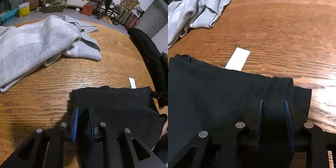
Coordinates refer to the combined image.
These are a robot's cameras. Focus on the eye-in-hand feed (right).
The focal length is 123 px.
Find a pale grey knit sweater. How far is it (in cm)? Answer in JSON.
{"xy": [191, 11], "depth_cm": 23.6}
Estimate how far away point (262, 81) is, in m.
0.154
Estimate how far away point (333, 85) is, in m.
0.132
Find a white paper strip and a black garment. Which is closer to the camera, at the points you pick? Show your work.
White paper strip: pixel (238, 58), depth ≈ 18.9 cm
Black garment: pixel (210, 94), depth ≈ 15.9 cm
Depths: 15.9 < 18.9
Closer to the camera: black garment
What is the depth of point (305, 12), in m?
0.182
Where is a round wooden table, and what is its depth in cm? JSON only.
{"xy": [299, 11], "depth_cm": 18.6}
